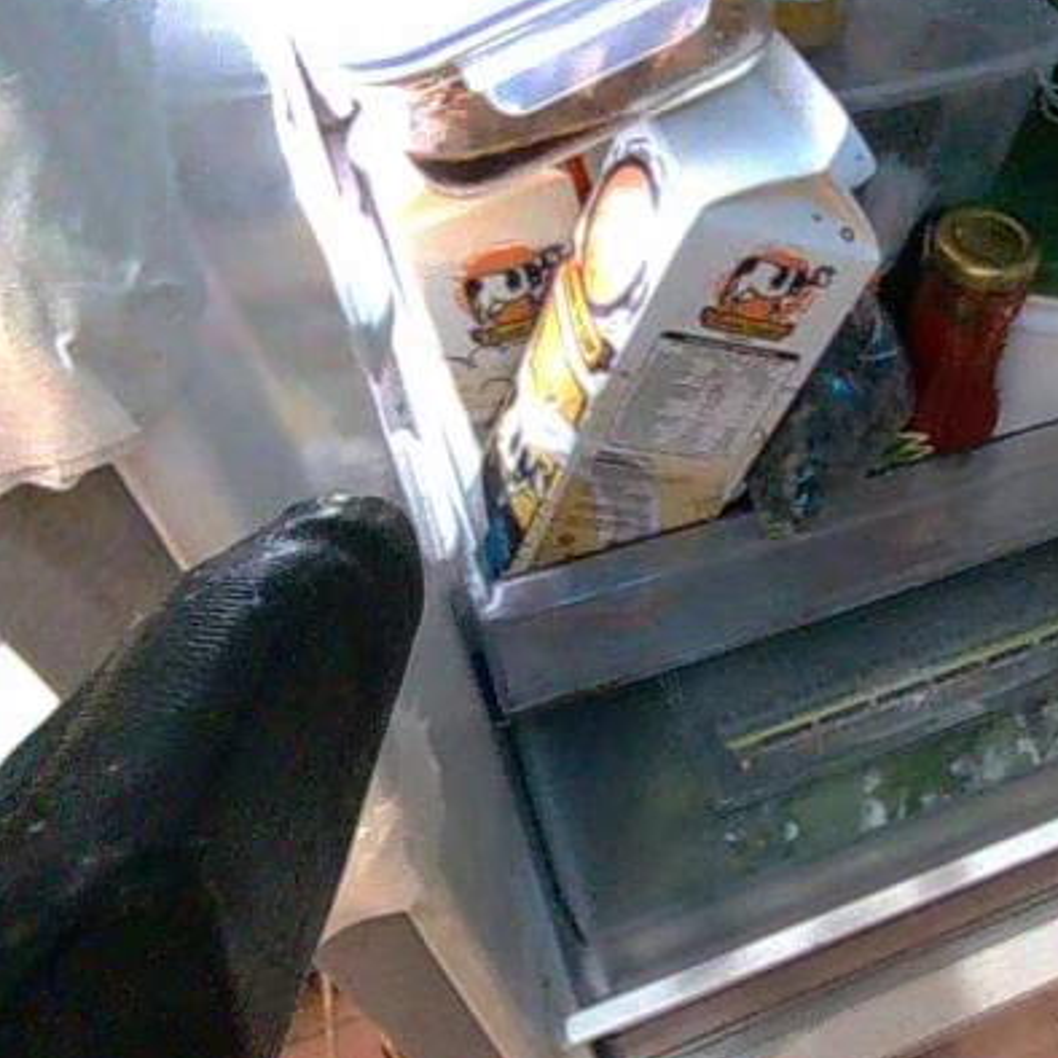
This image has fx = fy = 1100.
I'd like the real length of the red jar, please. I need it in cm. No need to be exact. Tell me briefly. 9 cm or so.
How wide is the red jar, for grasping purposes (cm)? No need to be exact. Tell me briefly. roughly 4 cm
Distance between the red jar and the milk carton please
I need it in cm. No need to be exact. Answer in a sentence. It's about 12 cm.
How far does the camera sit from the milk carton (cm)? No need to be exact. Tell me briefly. 33 cm from the camera.
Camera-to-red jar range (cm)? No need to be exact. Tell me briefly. Depth: 39 cm.
